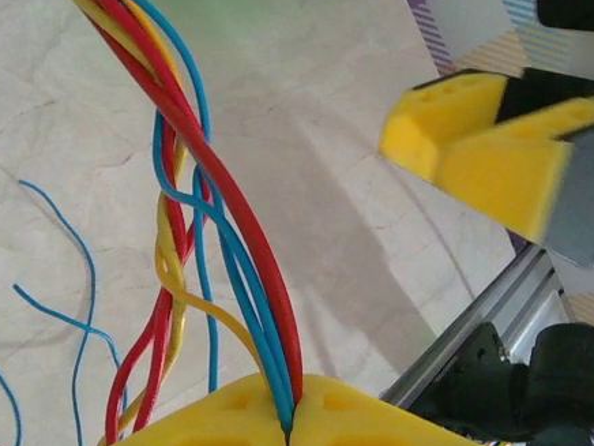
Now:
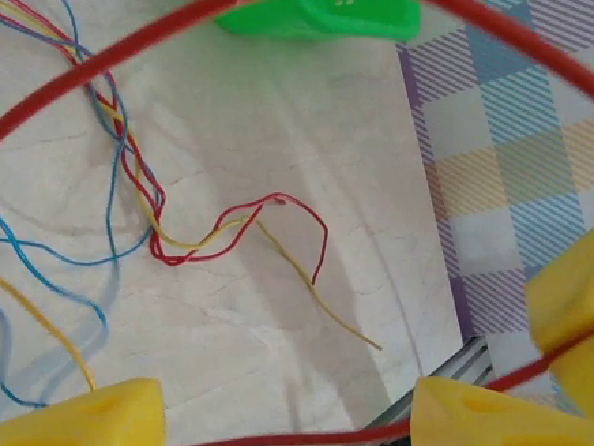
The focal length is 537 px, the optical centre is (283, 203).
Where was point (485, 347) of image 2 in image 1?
[543, 250]
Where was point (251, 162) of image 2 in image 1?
[218, 116]
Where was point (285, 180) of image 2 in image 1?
[265, 125]
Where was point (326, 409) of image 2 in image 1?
[357, 361]
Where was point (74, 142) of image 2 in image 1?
out of view
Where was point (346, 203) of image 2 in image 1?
[346, 134]
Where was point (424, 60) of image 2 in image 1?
out of view
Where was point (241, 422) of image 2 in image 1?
hidden
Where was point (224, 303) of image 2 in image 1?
[212, 277]
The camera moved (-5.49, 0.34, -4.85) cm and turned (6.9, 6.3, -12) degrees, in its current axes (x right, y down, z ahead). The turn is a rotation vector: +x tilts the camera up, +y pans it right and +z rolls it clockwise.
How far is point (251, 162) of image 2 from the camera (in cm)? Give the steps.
In image 1: (218, 116)
Lens distortion: small
With the camera's turn undone = (218, 116) rotated by (-6.9, -6.3, 12) degrees = (172, 162)
Shift in x = 172 - 251 = -79 px
Pixels from centre = 172 - 283 = -111 px
Depth = (focal length · move right - pixels from centre · move ahead) / shift = (537 · (-5.49) - (-111) · (-4.85)) / (-79) = (-2948.13 - 538.35) / (-79) = -3486.48 / (-79) = 44.1 cm
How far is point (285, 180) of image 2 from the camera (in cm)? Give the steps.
In image 1: (265, 125)
Lens distortion: small
With the camera's turn undone = (265, 125) rotated by (-6.9, -6.3, 12) degrees = (216, 181)
Shift in x = 216 - 285 = -69 px
Pixels from centre = 216 - 283 = -67 px
Depth = (focal length · move right - pixels from centre · move ahead) / shift = (537 · (-5.49) - (-67) · (-4.85)) / (-69) = (-2948.13 - 324.95) / (-69) = -3273.08 / (-69) = 47.4 cm
